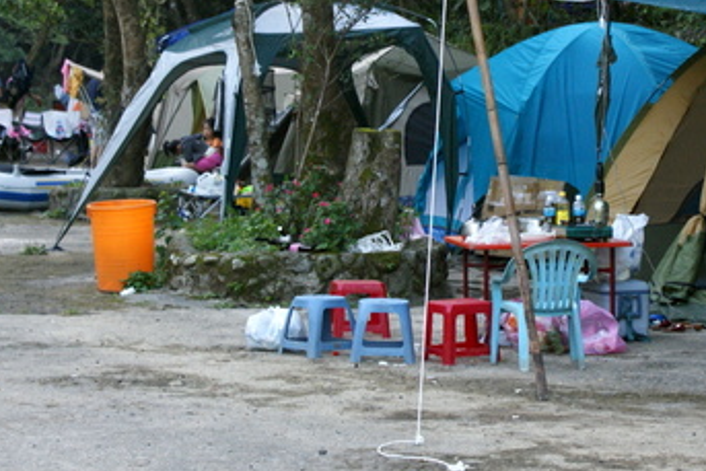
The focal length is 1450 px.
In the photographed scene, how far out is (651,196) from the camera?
11672 millimetres

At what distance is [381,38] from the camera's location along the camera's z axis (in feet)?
46.6

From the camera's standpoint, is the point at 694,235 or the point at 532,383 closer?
the point at 532,383

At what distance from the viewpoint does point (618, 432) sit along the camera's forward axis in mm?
6695

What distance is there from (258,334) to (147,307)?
216 centimetres

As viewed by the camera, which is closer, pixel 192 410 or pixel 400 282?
pixel 192 410

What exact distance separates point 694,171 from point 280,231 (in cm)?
341

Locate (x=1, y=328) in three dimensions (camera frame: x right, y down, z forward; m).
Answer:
(-2.38, 0.62, 10.08)

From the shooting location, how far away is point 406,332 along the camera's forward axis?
883cm

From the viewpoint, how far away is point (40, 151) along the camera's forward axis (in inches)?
1232

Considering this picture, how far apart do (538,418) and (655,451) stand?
36.7 inches

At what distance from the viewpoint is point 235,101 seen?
1461 cm

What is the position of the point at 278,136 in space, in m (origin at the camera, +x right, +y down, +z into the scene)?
(-0.96, -1.29, 18.94)

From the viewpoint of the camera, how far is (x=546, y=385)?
7.73 meters

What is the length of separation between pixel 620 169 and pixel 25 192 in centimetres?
1079

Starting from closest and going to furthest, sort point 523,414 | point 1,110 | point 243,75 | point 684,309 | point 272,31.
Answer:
point 523,414 → point 684,309 → point 243,75 → point 272,31 → point 1,110

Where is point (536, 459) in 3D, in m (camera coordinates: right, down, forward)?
(0.77, 0.95, 6.13)

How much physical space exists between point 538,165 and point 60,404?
8.23 metres

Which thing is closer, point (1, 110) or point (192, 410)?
point (192, 410)

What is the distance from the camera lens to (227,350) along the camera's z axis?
367 inches

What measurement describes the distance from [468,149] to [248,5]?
325cm

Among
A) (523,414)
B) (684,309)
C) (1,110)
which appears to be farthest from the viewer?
(1,110)

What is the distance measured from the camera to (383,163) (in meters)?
11.7
